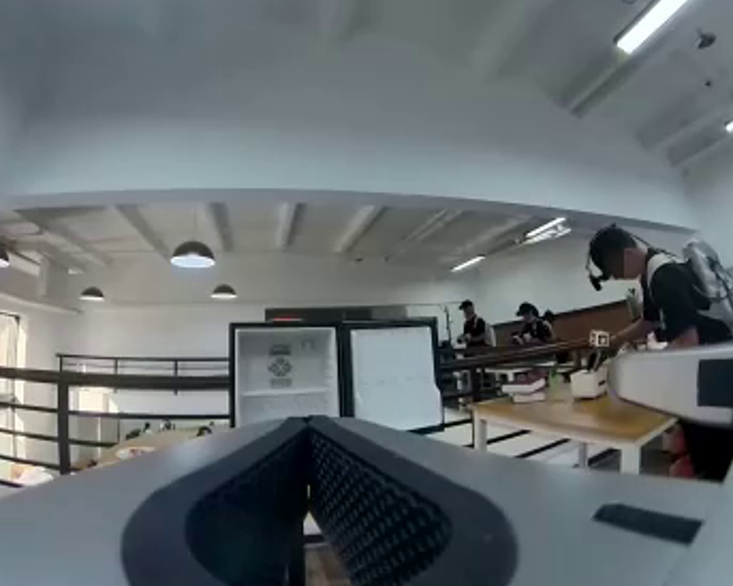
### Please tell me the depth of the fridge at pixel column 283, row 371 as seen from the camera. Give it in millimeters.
The camera is 1299 millimeters from the fridge at pixel column 283, row 371.

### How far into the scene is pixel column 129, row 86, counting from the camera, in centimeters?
Depth: 167.6 centimeters.

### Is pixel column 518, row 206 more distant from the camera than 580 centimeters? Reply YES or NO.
NO

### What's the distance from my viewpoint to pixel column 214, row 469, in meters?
That's 0.071 meters.

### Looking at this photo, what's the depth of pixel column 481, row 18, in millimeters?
Around 2307 millimeters.

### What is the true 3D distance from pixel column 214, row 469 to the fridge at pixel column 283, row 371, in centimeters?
Close to 129.5 centimeters.

